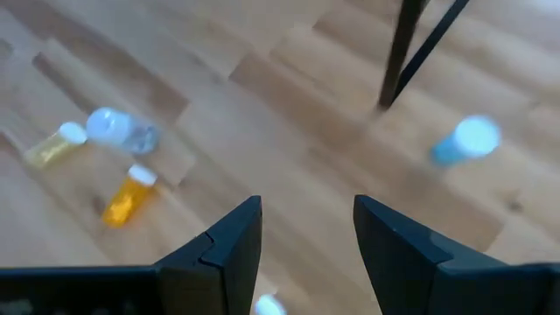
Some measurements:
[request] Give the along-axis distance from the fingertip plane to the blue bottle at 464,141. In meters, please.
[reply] 0.084 m
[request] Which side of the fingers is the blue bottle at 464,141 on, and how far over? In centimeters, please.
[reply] Right by 10.8 cm
